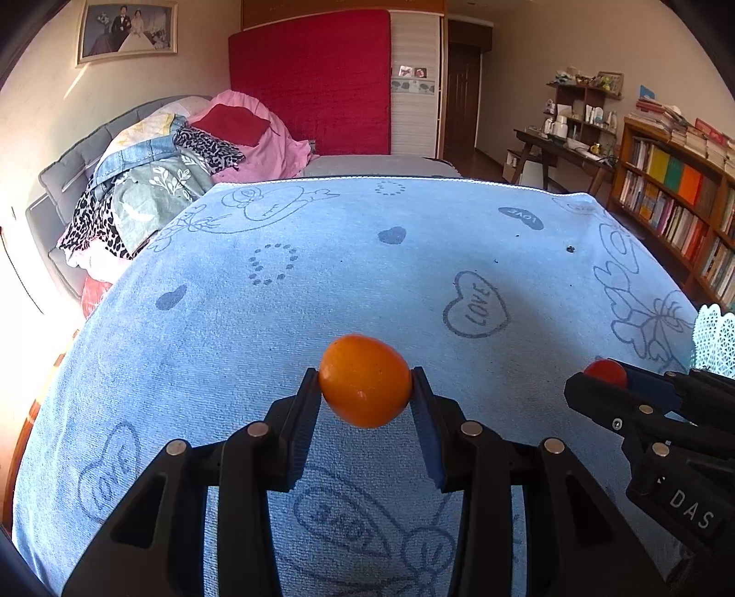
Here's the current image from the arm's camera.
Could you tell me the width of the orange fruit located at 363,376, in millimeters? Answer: 38 millimeters
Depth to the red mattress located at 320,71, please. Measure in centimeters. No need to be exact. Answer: 214 centimeters
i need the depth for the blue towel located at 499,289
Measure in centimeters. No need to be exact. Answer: 24 centimeters
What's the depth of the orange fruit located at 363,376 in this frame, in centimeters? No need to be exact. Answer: 10 centimeters
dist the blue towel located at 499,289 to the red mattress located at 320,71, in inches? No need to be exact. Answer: 121 inches
